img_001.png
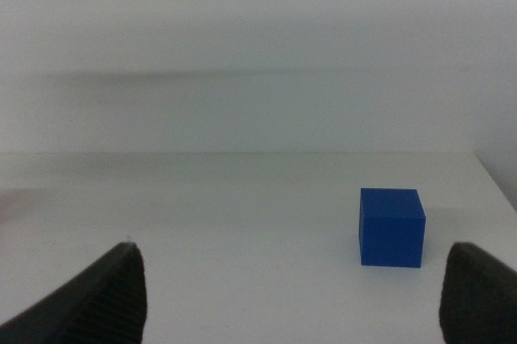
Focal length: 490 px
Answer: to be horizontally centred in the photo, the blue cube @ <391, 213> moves left.
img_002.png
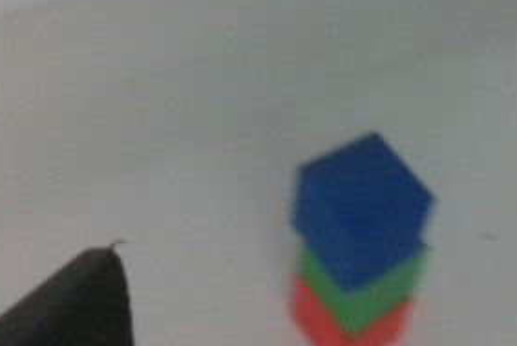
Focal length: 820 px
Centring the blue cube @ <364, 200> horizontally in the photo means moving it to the left.
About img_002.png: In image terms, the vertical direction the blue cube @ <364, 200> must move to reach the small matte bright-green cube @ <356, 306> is down.
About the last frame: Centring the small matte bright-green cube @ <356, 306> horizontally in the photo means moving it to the left.
